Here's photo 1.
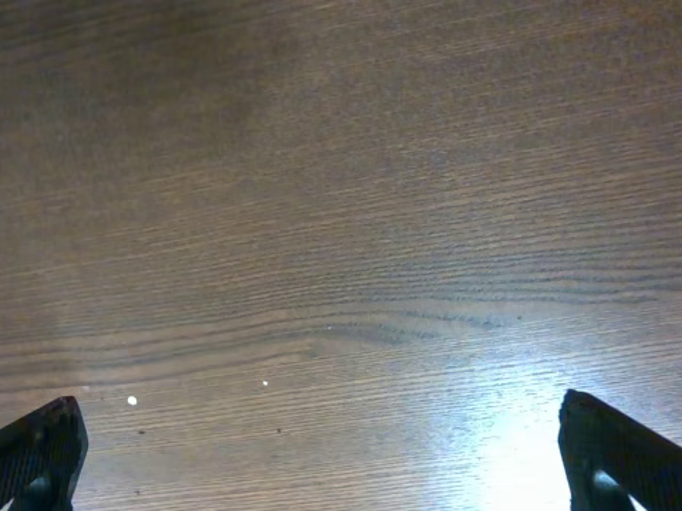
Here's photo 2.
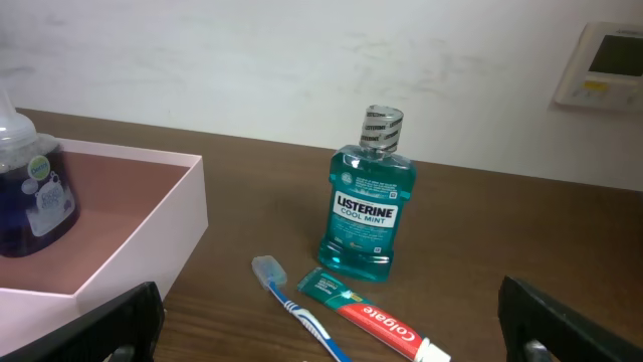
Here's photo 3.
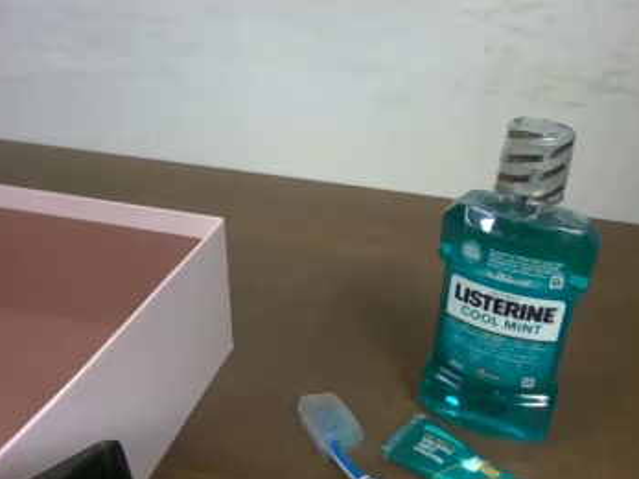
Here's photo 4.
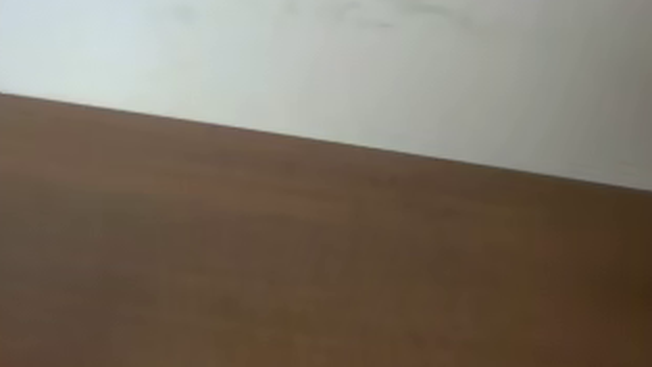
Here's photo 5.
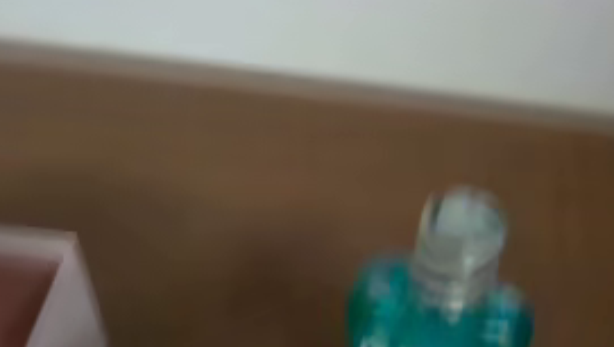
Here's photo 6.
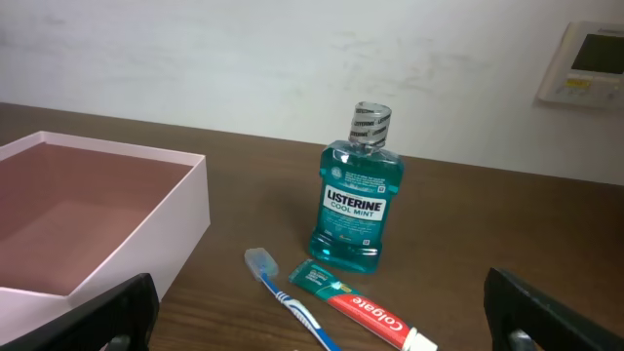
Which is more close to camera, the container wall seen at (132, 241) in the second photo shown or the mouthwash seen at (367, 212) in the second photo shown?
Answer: the container wall
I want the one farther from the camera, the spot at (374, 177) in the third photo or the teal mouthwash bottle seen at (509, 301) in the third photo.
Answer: the spot at (374, 177) in the third photo
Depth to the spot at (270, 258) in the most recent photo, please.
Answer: 33.1 centimeters
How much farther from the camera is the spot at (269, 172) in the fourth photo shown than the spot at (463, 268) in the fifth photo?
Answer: 29.9 centimeters
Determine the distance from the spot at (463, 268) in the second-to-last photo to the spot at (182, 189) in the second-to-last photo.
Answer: 30.4 centimeters
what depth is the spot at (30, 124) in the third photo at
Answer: 71.0 centimeters
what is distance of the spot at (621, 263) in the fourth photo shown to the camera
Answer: 53.0 centimeters
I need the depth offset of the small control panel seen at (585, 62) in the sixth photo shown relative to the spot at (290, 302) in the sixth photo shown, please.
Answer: 23.2 centimeters
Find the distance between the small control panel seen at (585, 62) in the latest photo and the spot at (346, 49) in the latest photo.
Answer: 39.1 centimeters
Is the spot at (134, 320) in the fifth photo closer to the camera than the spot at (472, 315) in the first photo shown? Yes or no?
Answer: no
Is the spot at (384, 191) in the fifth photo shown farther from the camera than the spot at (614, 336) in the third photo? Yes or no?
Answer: yes
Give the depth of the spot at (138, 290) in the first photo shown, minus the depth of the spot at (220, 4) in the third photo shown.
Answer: -35.9 centimeters
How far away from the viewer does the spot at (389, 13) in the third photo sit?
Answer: 55.6 centimeters
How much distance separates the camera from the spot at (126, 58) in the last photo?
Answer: 59.3 centimeters
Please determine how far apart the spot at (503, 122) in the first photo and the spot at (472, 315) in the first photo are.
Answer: 9.6 centimeters
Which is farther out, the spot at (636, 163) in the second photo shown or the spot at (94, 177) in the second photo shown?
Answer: the spot at (636, 163) in the second photo shown
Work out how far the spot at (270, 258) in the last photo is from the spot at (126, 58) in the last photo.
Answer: 50.8 centimeters
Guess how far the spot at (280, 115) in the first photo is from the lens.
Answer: 22.6 centimeters
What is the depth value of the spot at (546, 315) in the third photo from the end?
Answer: 44.7 centimeters
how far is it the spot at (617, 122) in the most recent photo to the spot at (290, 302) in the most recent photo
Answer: 66.0 centimeters
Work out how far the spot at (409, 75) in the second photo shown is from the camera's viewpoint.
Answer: 55.6 centimeters
